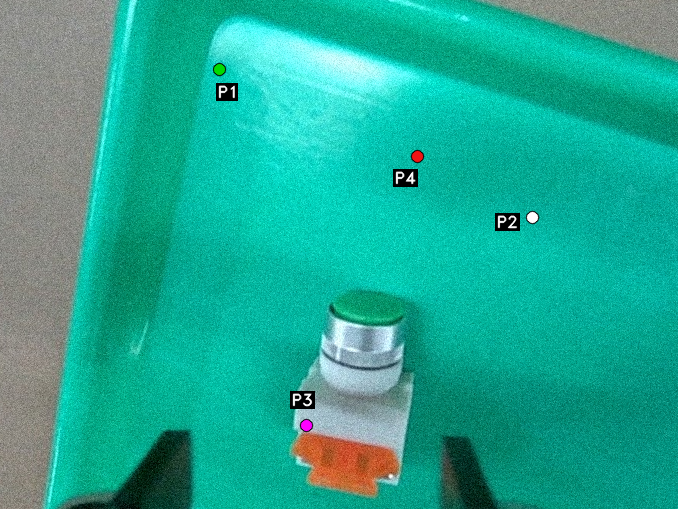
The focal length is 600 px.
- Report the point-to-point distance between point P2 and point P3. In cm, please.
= 10.0
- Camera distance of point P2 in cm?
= 19.2
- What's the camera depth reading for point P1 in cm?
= 19.8
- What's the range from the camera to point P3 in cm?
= 19.6
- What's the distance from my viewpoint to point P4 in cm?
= 19.4
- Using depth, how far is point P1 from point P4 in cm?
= 7.1
